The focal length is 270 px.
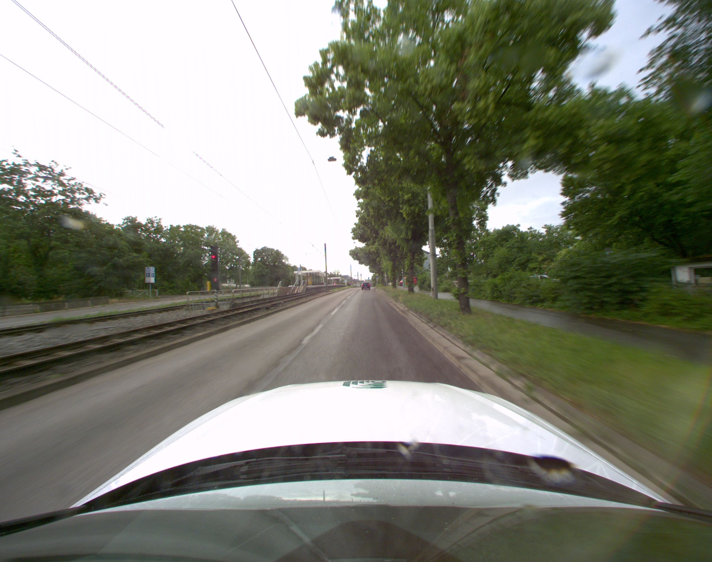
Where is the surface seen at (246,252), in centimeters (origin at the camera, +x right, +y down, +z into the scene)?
(-2819, -647, 6562)

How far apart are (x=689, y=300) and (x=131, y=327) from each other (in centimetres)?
1651

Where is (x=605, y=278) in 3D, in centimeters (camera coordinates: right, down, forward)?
(740, -2, 806)

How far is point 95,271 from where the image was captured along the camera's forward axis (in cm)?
2763

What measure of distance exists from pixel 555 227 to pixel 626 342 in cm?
3875

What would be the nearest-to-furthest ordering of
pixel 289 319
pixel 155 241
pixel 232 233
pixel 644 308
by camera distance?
pixel 644 308 → pixel 289 319 → pixel 155 241 → pixel 232 233

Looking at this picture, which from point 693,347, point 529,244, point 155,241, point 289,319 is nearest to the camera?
point 693,347

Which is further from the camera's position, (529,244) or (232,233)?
(232,233)

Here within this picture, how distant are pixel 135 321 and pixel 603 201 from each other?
27073 millimetres

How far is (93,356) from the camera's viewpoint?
554 centimetres

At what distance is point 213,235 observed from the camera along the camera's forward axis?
62126mm

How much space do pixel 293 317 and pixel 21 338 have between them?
849 centimetres

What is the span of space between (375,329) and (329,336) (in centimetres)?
172

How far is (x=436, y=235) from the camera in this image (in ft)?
54.9

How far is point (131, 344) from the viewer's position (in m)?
6.48

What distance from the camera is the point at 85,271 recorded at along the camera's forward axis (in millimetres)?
31720

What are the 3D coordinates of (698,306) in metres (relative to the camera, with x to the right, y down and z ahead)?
(7.99, 0.63, 6.31)

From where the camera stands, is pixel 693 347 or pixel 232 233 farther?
pixel 232 233

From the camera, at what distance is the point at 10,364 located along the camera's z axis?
17.7 ft

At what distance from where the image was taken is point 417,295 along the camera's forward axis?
1741cm

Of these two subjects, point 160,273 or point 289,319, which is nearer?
point 289,319

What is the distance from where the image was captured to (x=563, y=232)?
112ft

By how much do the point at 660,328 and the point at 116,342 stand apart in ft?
45.6
